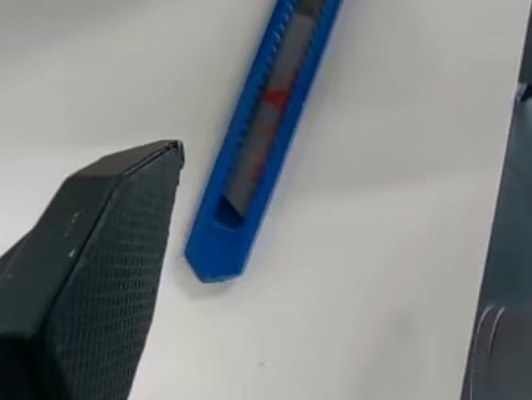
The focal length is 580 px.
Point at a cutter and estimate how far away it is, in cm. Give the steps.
Location: (296, 55)
Endpoints: (260, 45), (318, 67)
Span in the image = √((318 − 260)² + (67 − 45)²) = 62 px
Physical span ≈ 1.6 cm
Depth = focal length × physical span / span in the image = 580 × 1.6 / 62 = 15.0 cm
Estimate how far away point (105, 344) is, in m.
0.069
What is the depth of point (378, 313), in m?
0.142
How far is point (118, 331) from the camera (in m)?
0.073
